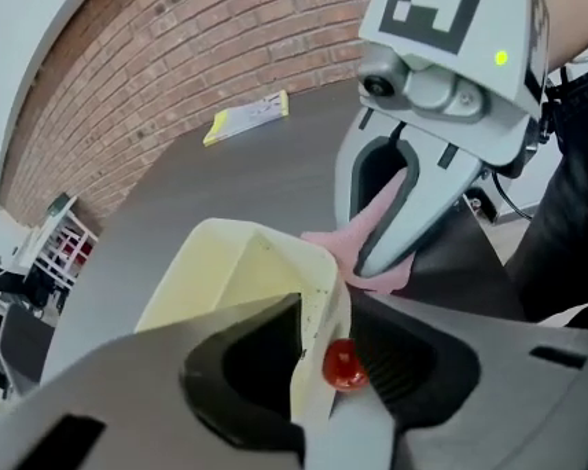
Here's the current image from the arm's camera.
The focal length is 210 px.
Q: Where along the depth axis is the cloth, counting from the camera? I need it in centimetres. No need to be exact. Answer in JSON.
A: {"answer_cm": 12}
